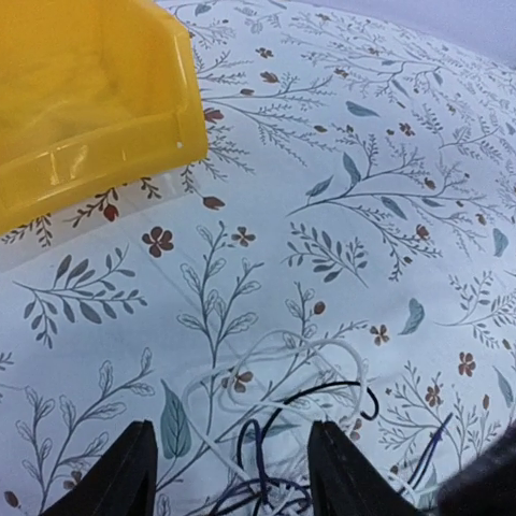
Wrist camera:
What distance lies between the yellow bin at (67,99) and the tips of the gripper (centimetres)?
23 cm
